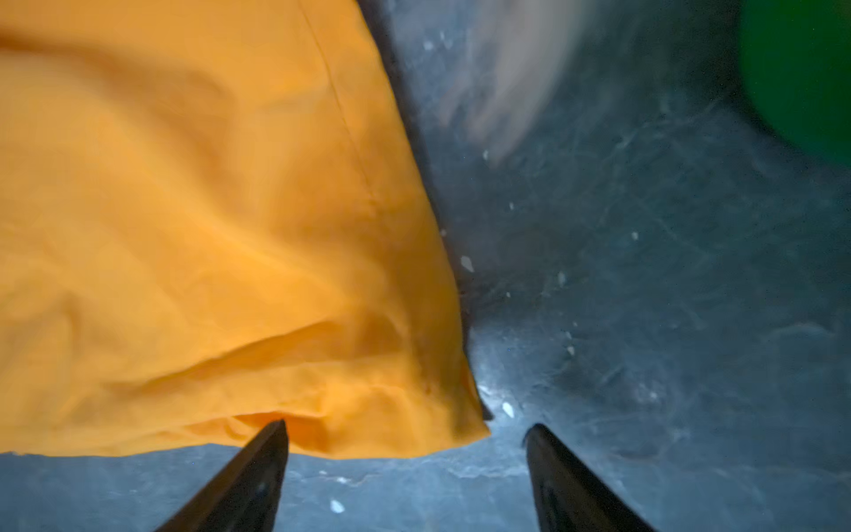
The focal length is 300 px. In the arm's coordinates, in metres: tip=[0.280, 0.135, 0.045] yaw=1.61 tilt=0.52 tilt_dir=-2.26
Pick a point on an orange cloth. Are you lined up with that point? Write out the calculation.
Orange cloth: pixel (228, 287)
Going straight down, the gripper lands at: (423, 402)
Gap right in the image ≈ -0.094 m
Gap up in the image ≈ 0.036 m
Image right, in the arm's axes = (cos(yaw), sin(yaw)) = (cos(1.61), sin(1.61)) = (-0.039, 0.999)
Image up, in the arm's axes = (-sin(yaw), cos(yaw)) = (-0.999, -0.039)
Move = gap right × image right + gap up × image up = -0.094 × (-0.039, 0.999) + 0.036 × (-0.999, -0.039) = (-0.032, -0.095) m
Goal = tip + move = (0.280, 0.135) + (-0.032, -0.095) = (0.248, 0.040) m
Distance to move = √((-0.032)² + (-0.095)²) = 0.100 m
Lined up (within 0.02 m)? 0.100 ≥ 0.02, so no
